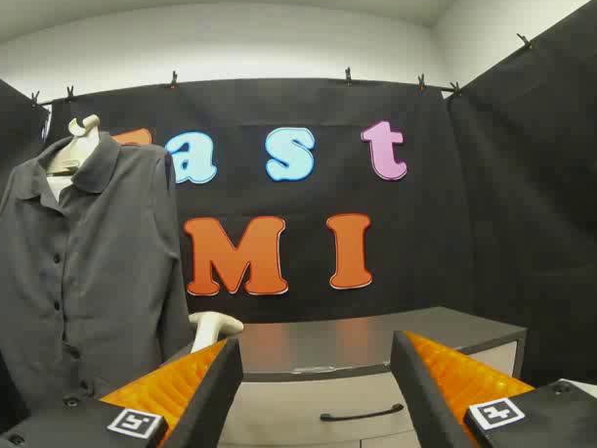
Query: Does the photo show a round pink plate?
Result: nope
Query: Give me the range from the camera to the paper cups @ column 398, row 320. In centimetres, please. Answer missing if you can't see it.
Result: missing
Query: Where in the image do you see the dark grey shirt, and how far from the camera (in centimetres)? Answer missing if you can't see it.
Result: column 86, row 275, 45.0cm
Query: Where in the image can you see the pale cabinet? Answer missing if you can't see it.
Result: column 319, row 431
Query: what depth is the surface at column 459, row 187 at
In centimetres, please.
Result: 131.5cm
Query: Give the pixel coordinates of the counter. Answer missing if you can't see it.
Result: column 363, row 343
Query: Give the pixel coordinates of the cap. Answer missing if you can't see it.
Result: missing
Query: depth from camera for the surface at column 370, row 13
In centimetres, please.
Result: 192.9cm
